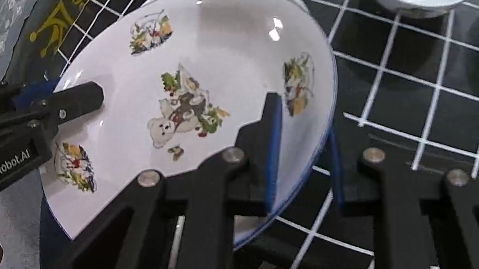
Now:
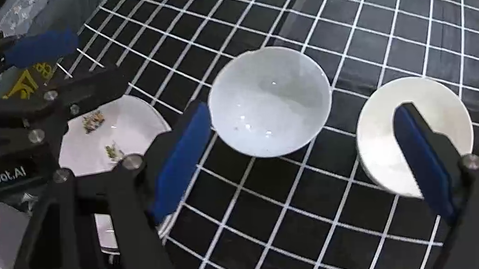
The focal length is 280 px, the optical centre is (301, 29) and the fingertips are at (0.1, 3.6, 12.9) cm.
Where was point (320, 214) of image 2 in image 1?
[474, 94]
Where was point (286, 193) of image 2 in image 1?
[436, 70]
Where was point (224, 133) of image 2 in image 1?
out of view
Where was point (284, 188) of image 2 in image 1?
[432, 65]
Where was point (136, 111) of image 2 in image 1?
out of view
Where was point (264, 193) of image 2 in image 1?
[411, 73]
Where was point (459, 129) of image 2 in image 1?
out of view
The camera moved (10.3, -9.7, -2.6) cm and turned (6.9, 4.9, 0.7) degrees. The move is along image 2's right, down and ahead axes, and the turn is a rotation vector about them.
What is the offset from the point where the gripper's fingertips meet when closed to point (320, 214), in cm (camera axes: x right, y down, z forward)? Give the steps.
Same point in image 1: (474, 94)
Lens distortion: too large to triangulate
Estimated depth ≈ 21.4 cm
Right of the camera ≈ 1.7 cm
Down from the camera ≈ 16.9 cm
From the fingertips = (right, down, depth) − fingertips = (1.7, 16.9, 21.4) − (0.1, 3.6, 12.9) = (1.6, 13.3, 8.5) cm
Is that point where the fingertips would close? no
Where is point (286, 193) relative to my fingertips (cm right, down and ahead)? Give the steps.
Same point in image 1: (436, 70)
Lens distortion: too large to triangulate
Estimated depth ≈ 22.9 cm
Right of the camera ≈ -1.4 cm
Down from the camera ≈ 15.3 cm
From the fingertips = (right, down, depth) − fingertips = (-1.4, 15.3, 22.9) − (0.1, 3.6, 12.9) = (-1.5, 11.7, 10.0) cm
Is that point where the fingertips would close? no
